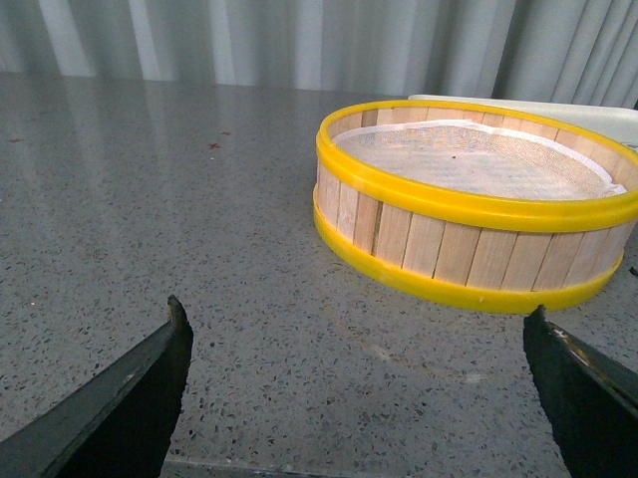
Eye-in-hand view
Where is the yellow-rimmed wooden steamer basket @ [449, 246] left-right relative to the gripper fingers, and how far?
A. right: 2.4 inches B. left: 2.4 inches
A. right: 2.4 inches
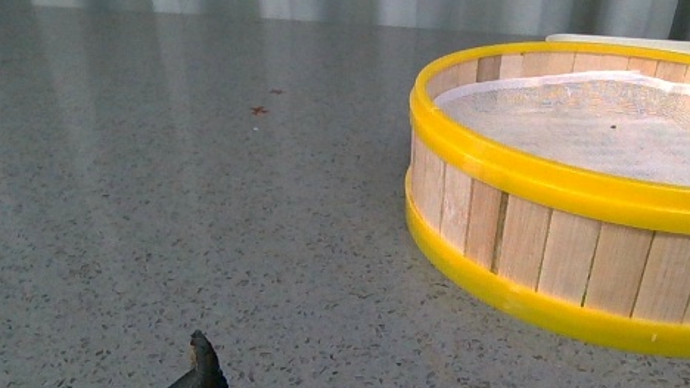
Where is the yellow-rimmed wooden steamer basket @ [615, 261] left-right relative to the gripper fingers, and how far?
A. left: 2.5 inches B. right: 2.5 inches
B. right: 2.5 inches
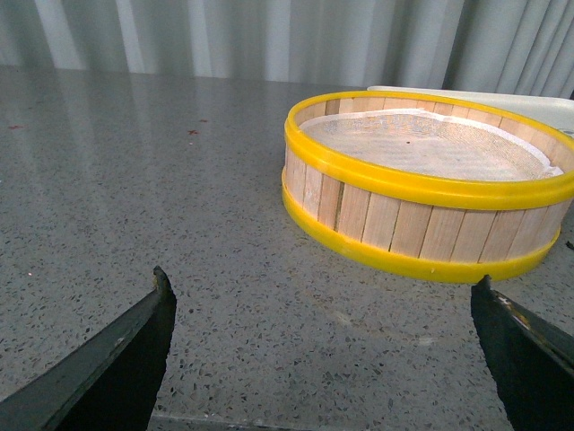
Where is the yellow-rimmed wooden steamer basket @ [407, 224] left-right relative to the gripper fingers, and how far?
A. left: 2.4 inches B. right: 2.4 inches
B. right: 2.4 inches
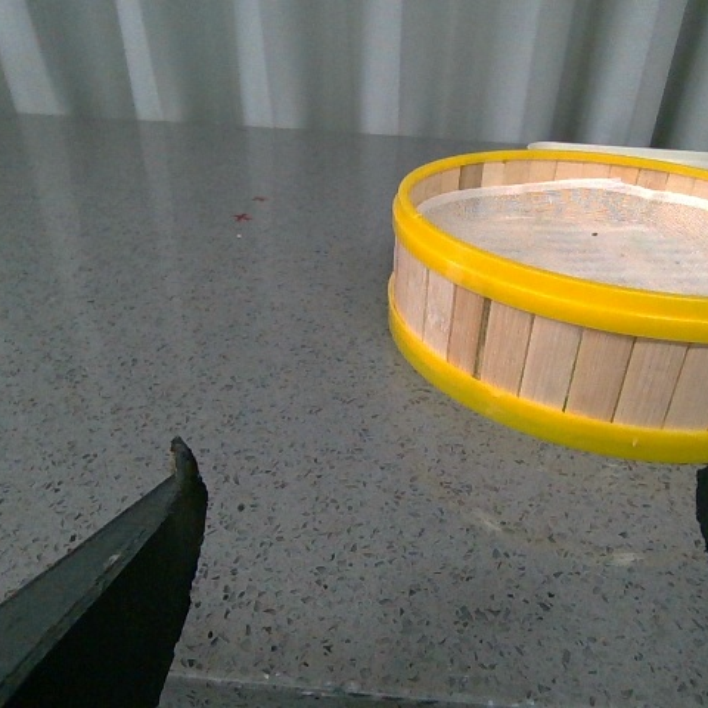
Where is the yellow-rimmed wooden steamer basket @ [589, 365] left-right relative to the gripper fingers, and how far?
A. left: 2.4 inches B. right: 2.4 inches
B. right: 2.4 inches
